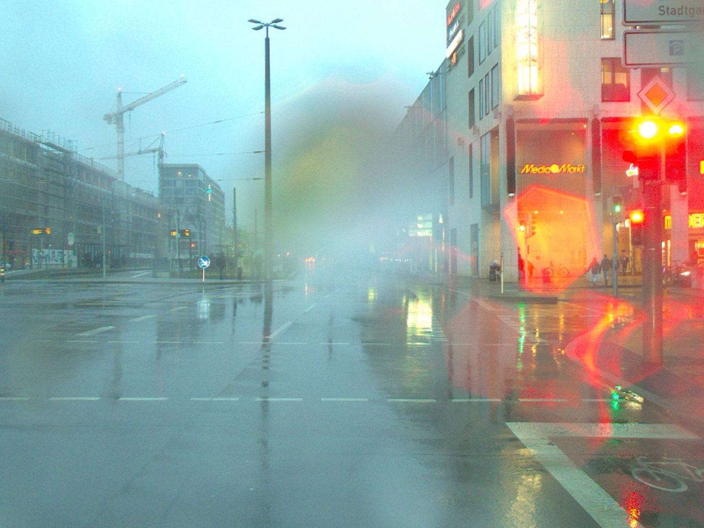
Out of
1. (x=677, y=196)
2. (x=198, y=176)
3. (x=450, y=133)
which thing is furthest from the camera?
(x=450, y=133)

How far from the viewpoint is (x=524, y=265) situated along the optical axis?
49057 mm

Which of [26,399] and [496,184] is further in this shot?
[496,184]

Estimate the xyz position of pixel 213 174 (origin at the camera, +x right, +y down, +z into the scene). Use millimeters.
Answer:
(-7123, -4406, 39159)

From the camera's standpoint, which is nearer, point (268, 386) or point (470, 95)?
point (268, 386)

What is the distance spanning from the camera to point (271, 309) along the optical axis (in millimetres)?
45520

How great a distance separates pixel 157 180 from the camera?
38601mm

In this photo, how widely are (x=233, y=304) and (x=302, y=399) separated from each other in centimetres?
3193

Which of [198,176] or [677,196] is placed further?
[677,196]

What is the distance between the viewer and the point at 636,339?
10759 millimetres

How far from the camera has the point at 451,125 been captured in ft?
200

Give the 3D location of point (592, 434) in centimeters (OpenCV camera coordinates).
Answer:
(207, 140, 653)

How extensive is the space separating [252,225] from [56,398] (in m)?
32.0

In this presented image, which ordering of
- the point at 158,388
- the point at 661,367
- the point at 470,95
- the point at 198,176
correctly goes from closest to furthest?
the point at 158,388, the point at 661,367, the point at 198,176, the point at 470,95

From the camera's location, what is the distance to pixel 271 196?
150 feet

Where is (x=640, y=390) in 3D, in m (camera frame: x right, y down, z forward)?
(3.30, 1.38, 8.64)

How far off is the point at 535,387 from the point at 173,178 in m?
32.5

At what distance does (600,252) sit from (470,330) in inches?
545

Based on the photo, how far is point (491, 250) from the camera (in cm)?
5097

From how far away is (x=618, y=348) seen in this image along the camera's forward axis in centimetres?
1219

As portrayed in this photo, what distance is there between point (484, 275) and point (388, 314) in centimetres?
904

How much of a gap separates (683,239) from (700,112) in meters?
7.28

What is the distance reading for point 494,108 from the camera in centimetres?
4512
